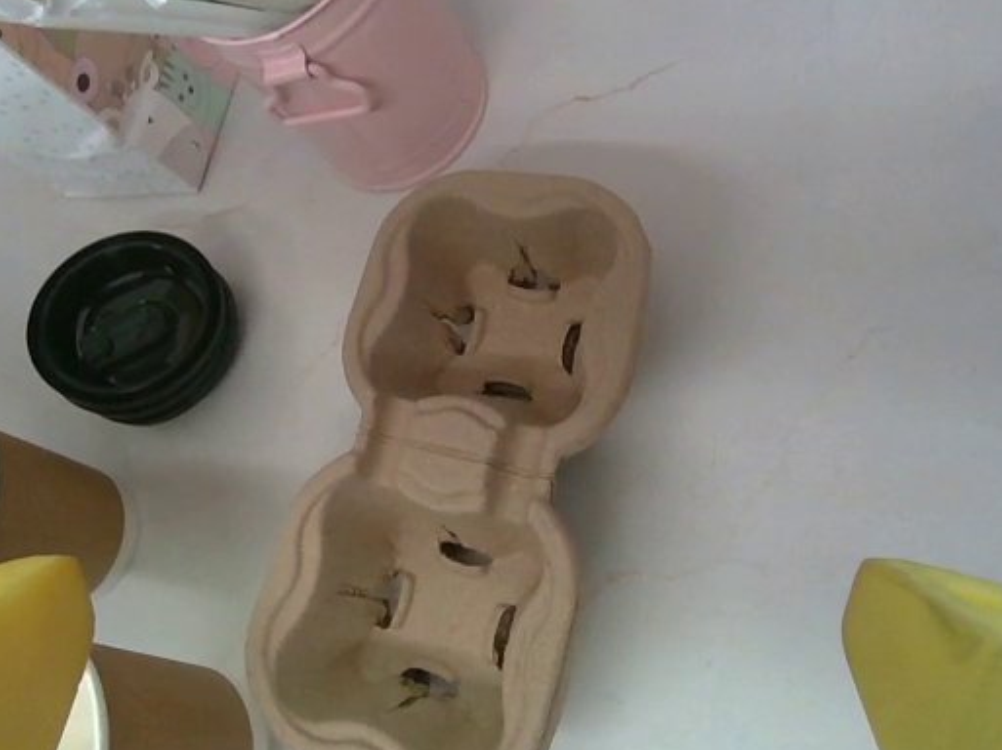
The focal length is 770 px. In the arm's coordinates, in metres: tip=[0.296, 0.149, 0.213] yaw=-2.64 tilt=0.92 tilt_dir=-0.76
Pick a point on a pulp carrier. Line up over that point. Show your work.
Pulp carrier: at (461, 500)
Going straight down, the gripper lands at: (676, 626)
Gap right in the image ≈ -0.059 m
Gap up in the image ≈ 0.038 m
Image right, in the arm's axes = (cos(yaw), sin(yaw)) = (cos(-2.64), sin(-2.64)) = (-0.877, -0.481)
Image up, in the arm's axes = (-sin(yaw), cos(yaw)) = (0.481, -0.877)
Move = gap right × image right + gap up × image up = -0.059 × (-0.877, -0.481) + 0.038 × (0.481, -0.877) = (0.070, -0.005) m
New position = tip + move = (0.296, 0.149) + (0.070, -0.005) = (0.366, 0.144) m
Length of the move = √(0.070² + (-0.005)²) = 0.070 m
Already lined up (within 0.02 m)? 0.070 ≥ 0.02, so no
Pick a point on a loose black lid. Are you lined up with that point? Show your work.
Loose black lid: at (133, 327)
Going straight down, the gripper lands at: (676, 626)
Gap right in the image ≈ -0.245 m
Gap up in the image ≈ 0.136 m
Image right, in the arm's axes = (cos(yaw), sin(yaw)) = (cos(-2.64), sin(-2.64)) = (-0.877, -0.481)
Image up, in the arm's axes = (-sin(yaw), cos(yaw)) = (0.481, -0.877)
Move = gap right × image right + gap up × image up = -0.245 × (-0.877, -0.481) + 0.136 × (0.481, -0.877) = (0.280, -0.001) m
New position = tip + move = (0.296, 0.149) + (0.280, -0.001) = (0.576, 0.148) m
Length of the move = √(0.280² + (-0.001)²) = 0.280 m
Lined up (within 0.02 m)? 0.280 ≥ 0.02, so no
